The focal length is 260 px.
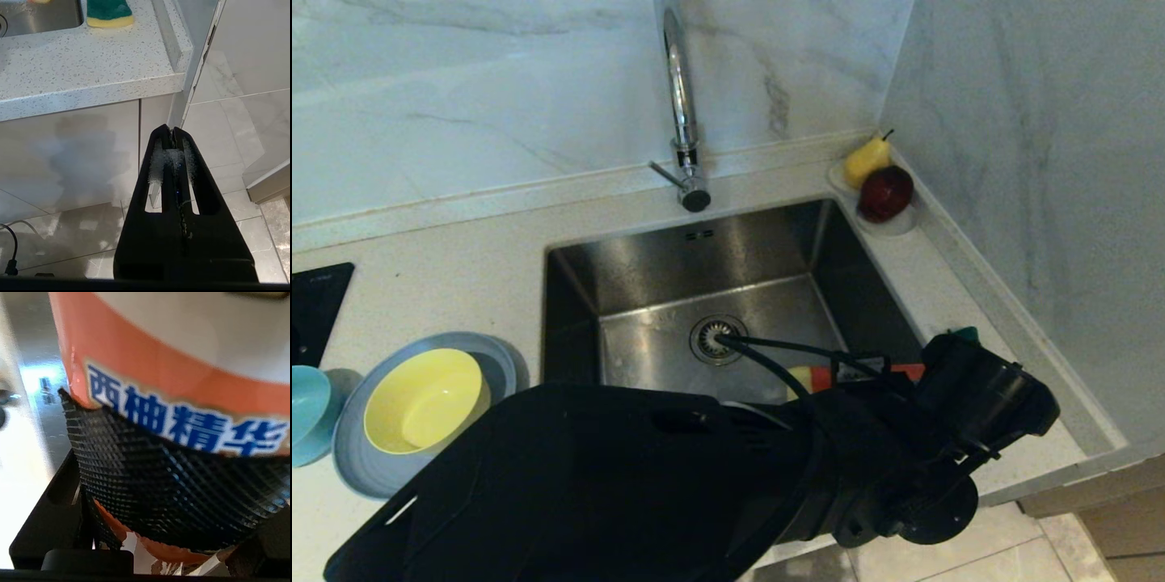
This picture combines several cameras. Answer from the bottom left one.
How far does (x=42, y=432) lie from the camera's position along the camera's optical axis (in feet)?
1.551

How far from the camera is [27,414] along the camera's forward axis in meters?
0.454

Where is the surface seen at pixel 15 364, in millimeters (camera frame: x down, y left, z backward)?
(-114, 204, -399)

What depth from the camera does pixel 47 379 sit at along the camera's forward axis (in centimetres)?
43.9

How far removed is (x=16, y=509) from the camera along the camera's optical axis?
620 mm

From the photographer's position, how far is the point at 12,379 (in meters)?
0.420

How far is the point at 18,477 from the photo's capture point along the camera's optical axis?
23.29 inches

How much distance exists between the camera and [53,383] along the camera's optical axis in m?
0.439

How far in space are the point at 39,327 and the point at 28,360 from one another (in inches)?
2.14

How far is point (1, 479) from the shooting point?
0.563 m

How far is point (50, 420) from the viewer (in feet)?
1.552

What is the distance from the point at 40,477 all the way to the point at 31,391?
0.215 meters

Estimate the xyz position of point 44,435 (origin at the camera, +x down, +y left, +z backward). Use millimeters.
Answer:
(-3, 188, -476)

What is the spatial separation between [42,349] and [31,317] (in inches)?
1.91

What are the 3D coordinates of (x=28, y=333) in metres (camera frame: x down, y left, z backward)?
(-0.159, 0.179, -0.389)
